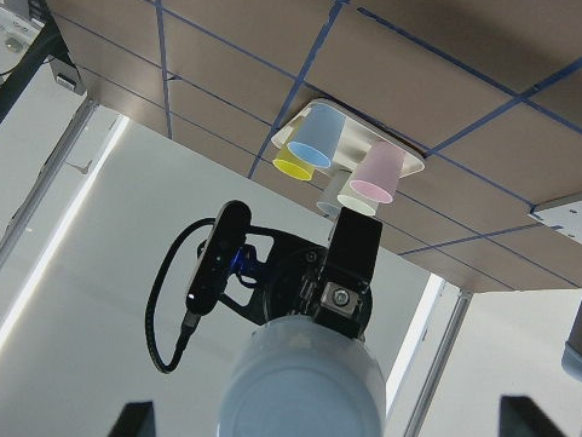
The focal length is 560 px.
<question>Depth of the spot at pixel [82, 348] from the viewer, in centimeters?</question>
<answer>244.2 cm</answer>
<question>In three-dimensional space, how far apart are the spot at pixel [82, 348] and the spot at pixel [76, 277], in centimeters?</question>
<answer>30.6 cm</answer>
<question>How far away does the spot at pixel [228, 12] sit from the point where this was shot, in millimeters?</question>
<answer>763 mm</answer>
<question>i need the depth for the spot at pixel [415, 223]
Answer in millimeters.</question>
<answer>1269 mm</answer>
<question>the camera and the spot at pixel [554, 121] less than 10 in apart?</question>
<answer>no</answer>
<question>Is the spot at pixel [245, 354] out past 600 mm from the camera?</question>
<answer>no</answer>
